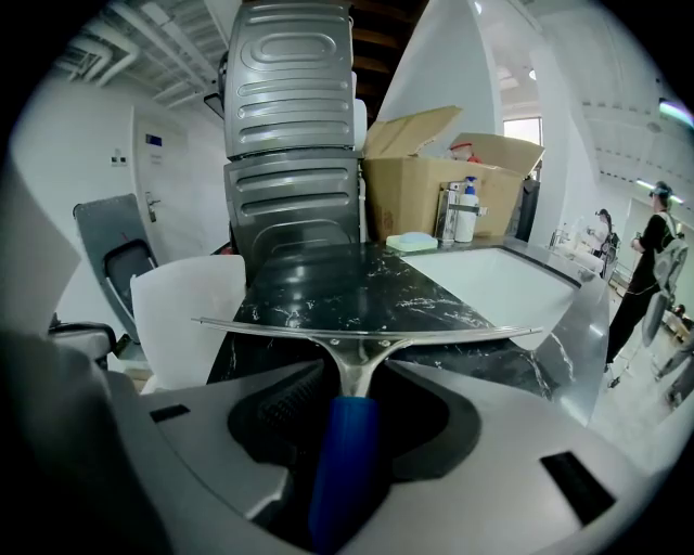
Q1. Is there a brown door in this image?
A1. No

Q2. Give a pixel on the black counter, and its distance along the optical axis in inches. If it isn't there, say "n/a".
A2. (325, 285), 9 inches

